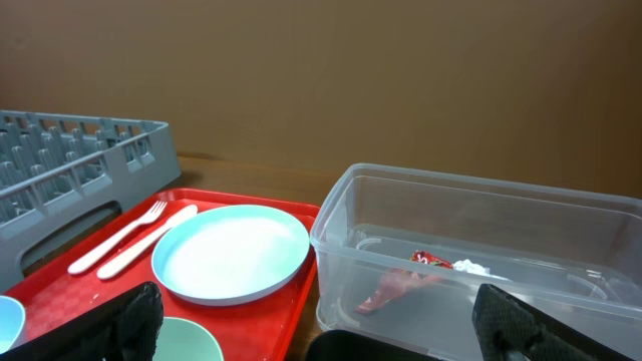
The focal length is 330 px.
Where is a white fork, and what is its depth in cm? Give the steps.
Position in the image: (96, 254)
Opposite edges: (70, 273), (166, 203)
Apparent span = √((166 − 70)² + (273 − 203)²) = 119 px
Physical span ≈ 15.4 cm
Distance from the camera = focal length × physical span / apparent span = 330 × 15.4 / 119 = 42.7 cm
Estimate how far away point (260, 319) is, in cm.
31.5
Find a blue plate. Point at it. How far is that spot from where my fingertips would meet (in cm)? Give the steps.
Where the fingertips would meet: at (317, 298), depth ≈ 9.5 cm
Blue plate: at (226, 259), depth ≈ 39.2 cm
Forward = object depth − fingertip depth = 39.2 − 9.5 = 29.7 cm
Right of the fingertips ≈ -11.1 cm
Down from the fingertips ≈ 6.2 cm
Distance = √(forward² + right² + down²) = √(29.7² + (-11.1)² + 6.2²) = 32.3 cm
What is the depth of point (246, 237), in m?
0.43
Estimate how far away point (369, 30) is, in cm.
52.0
